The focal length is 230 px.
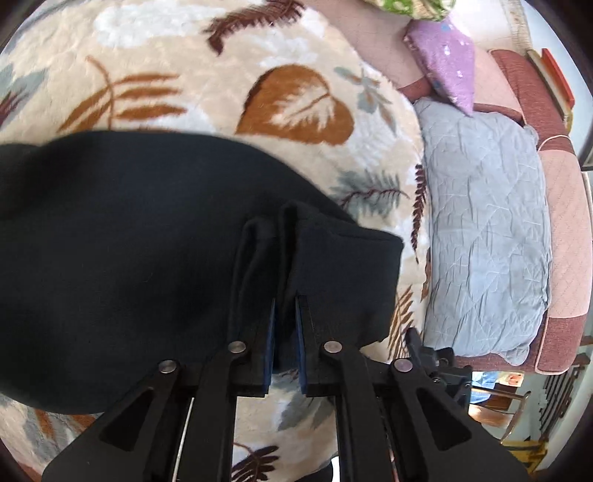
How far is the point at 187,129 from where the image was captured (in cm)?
13.2

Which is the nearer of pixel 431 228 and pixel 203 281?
pixel 203 281

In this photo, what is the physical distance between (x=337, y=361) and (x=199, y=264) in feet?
0.296

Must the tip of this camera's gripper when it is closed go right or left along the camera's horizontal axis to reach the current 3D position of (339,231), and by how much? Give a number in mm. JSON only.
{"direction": "right", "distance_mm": 35}

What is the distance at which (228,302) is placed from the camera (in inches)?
5.20

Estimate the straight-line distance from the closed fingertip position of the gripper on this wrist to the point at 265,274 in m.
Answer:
0.020

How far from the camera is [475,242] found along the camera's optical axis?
323 millimetres

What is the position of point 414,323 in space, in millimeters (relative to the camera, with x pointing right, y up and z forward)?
(231, -143, 341)

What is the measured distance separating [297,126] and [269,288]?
150mm

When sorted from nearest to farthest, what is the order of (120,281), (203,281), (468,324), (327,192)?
(120,281) → (203,281) → (327,192) → (468,324)

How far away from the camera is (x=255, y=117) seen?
6.51 inches

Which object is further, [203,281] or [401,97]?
[401,97]

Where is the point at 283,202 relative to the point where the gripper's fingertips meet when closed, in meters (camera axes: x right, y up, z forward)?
(-0.001, 0.062, 0.022)

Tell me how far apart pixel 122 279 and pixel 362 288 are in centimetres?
15.5

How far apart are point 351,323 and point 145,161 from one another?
17.2 cm

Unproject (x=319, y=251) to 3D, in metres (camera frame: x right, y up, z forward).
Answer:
(0.020, -0.005, 0.133)

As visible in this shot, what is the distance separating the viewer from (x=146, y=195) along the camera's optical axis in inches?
4.11

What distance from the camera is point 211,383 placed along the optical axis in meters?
0.056

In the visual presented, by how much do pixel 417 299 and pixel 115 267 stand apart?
0.419m

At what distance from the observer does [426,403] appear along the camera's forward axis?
0.157 ft

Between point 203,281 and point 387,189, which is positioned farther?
point 387,189

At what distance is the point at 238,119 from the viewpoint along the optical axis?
0.156 meters

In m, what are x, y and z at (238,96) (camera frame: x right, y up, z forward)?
(-0.038, 0.119, 0.156)

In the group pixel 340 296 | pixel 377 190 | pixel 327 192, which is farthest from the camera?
pixel 377 190

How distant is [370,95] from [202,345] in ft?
1.316

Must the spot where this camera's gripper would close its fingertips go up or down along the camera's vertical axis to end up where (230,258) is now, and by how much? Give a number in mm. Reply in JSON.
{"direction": "up", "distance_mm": 26}

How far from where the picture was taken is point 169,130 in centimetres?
12.4
